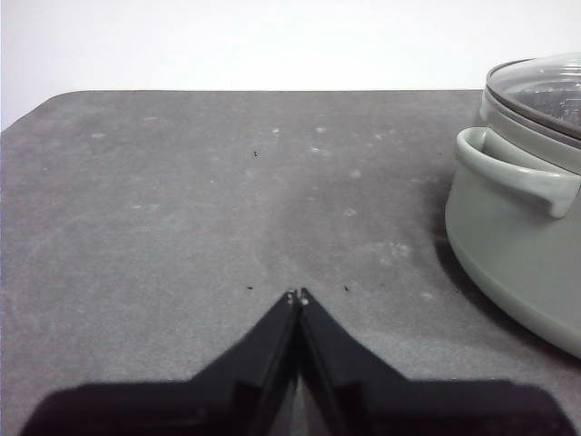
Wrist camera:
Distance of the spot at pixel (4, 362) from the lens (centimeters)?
25.0 cm or so.
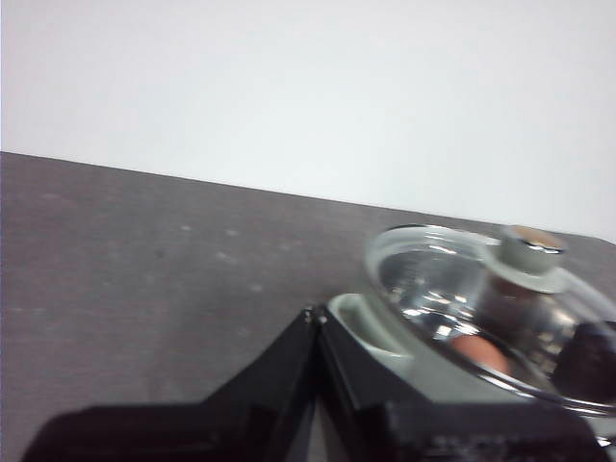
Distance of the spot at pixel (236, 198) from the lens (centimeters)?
76.5 cm or so.
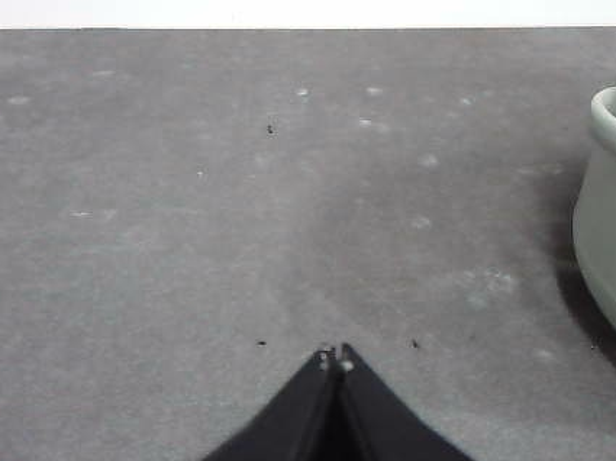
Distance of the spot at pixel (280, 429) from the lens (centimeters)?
9.4 cm or so.
